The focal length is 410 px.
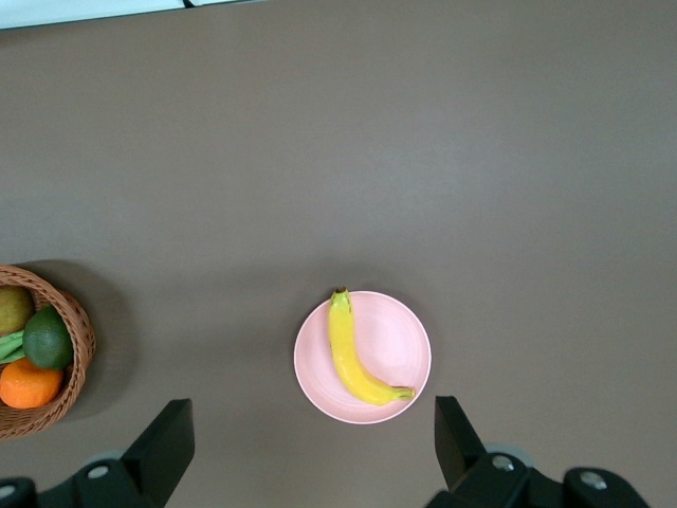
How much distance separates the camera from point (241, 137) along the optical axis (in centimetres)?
58.9

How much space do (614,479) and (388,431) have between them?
0.57m

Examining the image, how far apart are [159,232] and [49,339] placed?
201mm

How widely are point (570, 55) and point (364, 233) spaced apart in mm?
380

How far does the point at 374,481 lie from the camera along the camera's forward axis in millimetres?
628

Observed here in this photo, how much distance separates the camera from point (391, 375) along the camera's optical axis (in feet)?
2.00

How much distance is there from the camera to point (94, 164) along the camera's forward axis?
598 mm

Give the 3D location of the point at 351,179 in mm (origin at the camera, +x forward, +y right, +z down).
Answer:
(590, 15, -110)

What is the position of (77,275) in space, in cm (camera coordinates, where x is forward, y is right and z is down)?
(61.1, -39.7, 3.0)

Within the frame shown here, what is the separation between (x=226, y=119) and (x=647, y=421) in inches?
30.22

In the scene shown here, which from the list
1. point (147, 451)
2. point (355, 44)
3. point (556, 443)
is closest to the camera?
point (147, 451)

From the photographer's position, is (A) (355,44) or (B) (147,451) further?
(A) (355,44)

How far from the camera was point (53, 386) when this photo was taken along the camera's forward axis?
57.1 cm

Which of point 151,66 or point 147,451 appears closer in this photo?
point 147,451

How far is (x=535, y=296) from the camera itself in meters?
0.60

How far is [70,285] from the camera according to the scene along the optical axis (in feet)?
2.01

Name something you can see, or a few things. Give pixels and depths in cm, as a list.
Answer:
- banana (345, 350): 58.4 cm

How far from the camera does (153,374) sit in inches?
24.48
